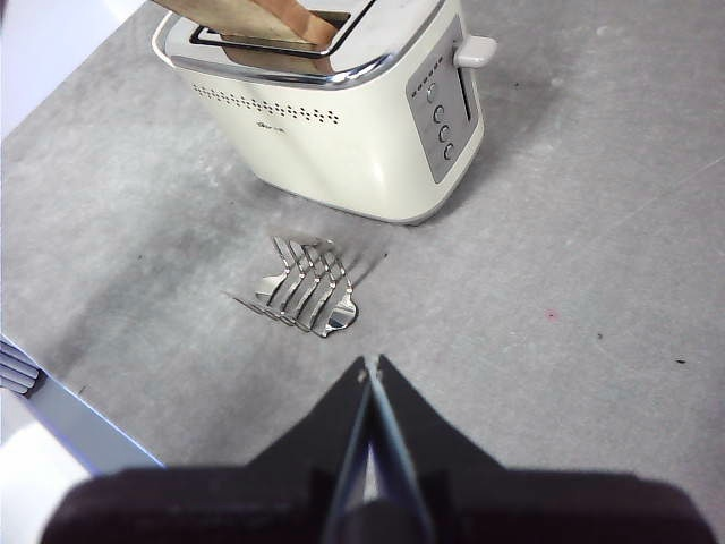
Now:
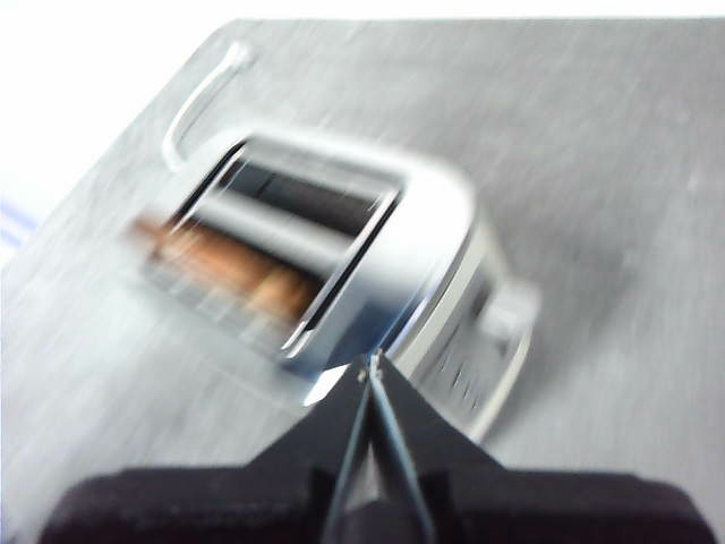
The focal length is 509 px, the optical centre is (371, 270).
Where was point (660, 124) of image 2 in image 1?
out of view
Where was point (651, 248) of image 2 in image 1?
[571, 73]
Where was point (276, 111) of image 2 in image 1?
hidden
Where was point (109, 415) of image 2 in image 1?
[118, 245]
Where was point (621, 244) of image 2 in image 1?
[549, 72]
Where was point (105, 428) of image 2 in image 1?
[116, 254]
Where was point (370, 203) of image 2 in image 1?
out of view
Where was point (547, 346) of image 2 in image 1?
[496, 142]
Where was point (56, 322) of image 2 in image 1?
[52, 189]
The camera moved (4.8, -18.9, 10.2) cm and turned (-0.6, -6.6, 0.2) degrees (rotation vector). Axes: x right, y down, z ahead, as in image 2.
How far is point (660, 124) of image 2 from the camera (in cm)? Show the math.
Match in image 1: out of view, so can't triangulate
Depth by eye ≈ 44.3 cm
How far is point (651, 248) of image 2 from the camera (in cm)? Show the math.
Match in image 1: (571, 73)
Lens distortion: small
Corrected for the turn = (571, 73) rotated by (0.6, 6.6, -0.2) degrees = (643, 55)
Parallax in y = 55 − 248 = -193 px
Pixels from centre = 55 − 270 = -215 px
Depth = (focal length × move down − pixels from centre × move ahead) ÷ parallax = (509 × (-18.9) − (-215) × 10.2) ÷ (-193) = (-9620.1 − (-2193)) ÷ (-193) = -7427.1 ÷ (-193) = 38.5 cm
